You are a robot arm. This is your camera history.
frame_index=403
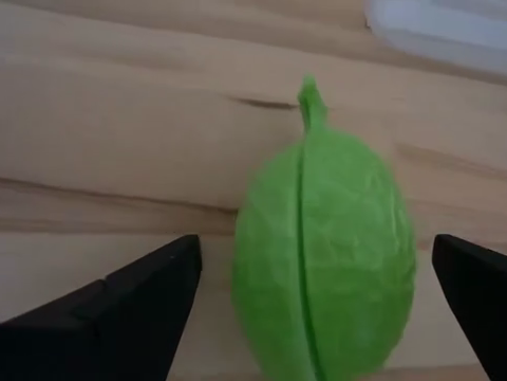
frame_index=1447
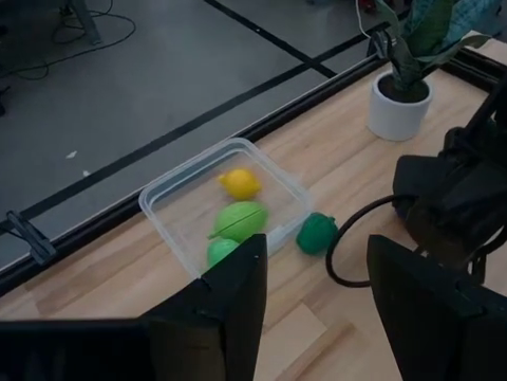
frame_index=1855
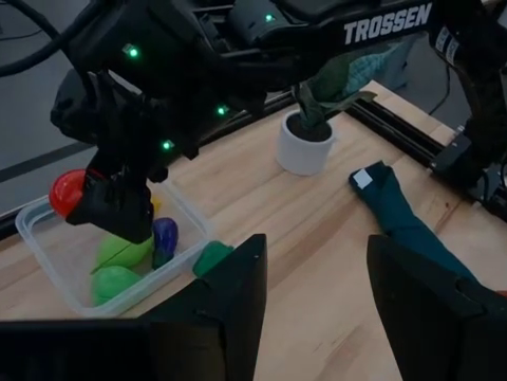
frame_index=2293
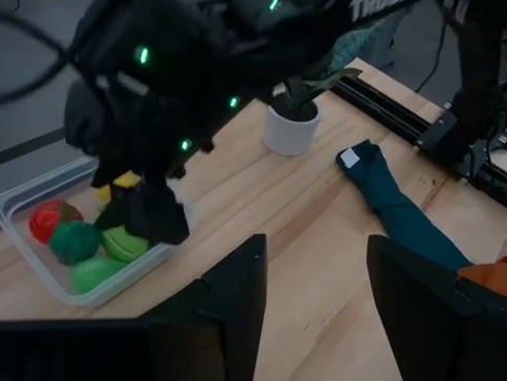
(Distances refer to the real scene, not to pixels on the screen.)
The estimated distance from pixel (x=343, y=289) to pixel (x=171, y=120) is thirty-two centimetres.
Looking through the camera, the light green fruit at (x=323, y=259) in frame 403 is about eight centimetres away.
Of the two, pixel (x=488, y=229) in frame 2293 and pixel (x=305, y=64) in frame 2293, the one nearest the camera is pixel (x=305, y=64) in frame 2293.
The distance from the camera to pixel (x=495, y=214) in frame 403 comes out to thirteen centimetres.
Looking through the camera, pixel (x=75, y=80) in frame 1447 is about two hundred thirty-one centimetres away.
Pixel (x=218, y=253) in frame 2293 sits forty-seven centimetres from the camera.
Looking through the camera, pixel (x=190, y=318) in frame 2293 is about six centimetres away.
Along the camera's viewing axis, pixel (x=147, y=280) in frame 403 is eight centimetres out.
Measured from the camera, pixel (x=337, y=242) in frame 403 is eight centimetres away.
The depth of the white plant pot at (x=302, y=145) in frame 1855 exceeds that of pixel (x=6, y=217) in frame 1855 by ten centimetres.
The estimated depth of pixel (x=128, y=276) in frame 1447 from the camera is forty-five centimetres.
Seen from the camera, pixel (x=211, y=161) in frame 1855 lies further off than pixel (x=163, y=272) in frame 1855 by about twenty-two centimetres.
